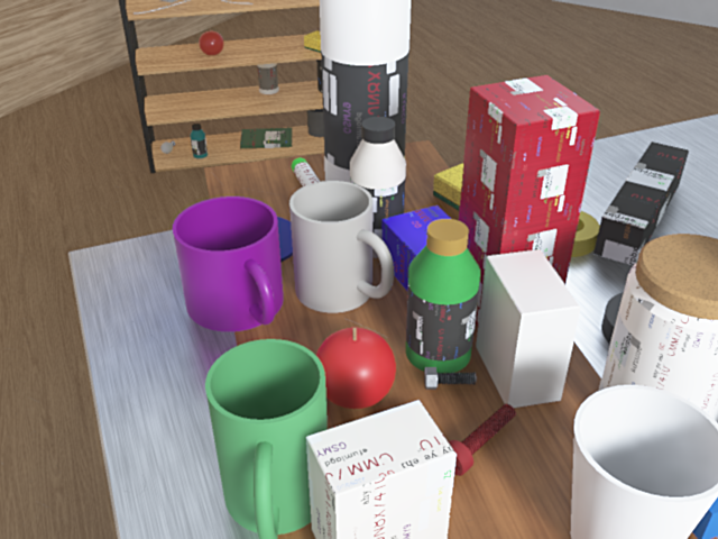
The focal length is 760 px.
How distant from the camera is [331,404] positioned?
58.3 centimetres

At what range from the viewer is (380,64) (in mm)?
731

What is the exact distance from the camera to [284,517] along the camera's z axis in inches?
18.97

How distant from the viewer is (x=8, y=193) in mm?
2359

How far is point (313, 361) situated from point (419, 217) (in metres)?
0.272

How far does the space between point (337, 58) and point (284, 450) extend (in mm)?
423

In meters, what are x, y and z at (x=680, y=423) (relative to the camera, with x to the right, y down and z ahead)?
(0.193, 0.093, 0.461)

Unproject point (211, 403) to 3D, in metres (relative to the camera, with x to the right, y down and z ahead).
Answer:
(-0.086, 0.078, 0.442)

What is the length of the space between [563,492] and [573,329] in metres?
0.112

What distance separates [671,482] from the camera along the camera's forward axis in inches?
18.75

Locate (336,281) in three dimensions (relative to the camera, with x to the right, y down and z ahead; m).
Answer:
(-0.020, 0.010, 0.652)

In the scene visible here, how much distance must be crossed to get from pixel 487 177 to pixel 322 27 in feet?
0.858

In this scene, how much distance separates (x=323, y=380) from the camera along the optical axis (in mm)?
458

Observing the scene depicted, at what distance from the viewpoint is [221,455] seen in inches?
18.34

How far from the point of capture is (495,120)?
55.1 centimetres

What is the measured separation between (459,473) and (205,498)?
0.568 feet

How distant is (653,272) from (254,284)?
1.017 ft

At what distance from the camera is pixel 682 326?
18.72 inches
